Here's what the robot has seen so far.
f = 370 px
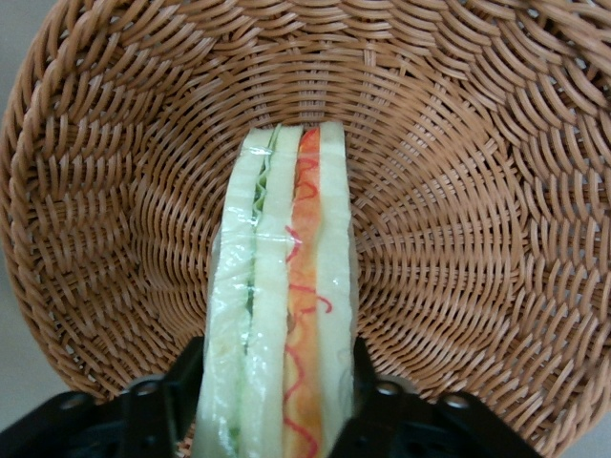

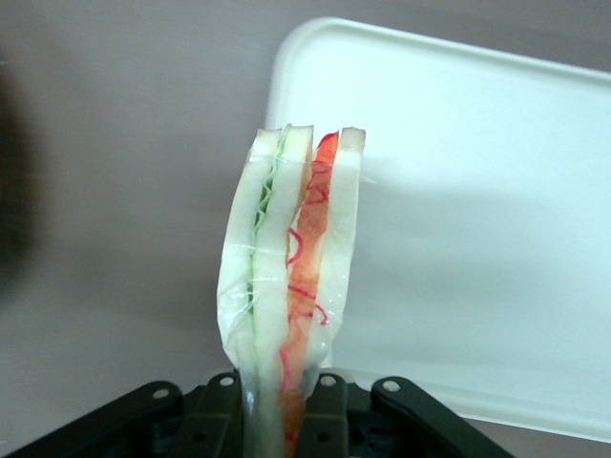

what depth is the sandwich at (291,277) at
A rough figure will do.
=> 13 cm.
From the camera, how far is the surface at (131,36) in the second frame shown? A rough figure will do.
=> 24 cm.
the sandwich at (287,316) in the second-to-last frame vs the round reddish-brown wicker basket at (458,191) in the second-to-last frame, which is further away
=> The round reddish-brown wicker basket.
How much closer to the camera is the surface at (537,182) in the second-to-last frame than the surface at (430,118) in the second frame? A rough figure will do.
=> 7 cm.
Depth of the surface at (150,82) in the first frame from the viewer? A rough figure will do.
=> 17 cm.
